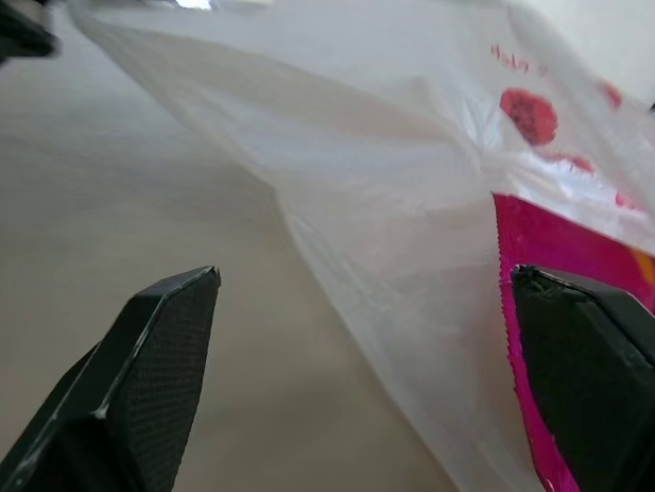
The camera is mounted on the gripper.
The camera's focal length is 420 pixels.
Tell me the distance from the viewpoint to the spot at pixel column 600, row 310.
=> Looks like 2.7 inches.
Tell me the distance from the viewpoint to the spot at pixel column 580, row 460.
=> Looks like 2.8 inches.
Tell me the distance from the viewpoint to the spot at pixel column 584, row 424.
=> Looks like 2.8 inches.
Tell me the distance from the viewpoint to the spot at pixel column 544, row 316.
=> Looks like 3.3 inches.
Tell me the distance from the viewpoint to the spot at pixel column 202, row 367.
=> Looks like 3.4 inches.
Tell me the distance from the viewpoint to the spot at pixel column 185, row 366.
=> Looks like 3.0 inches.
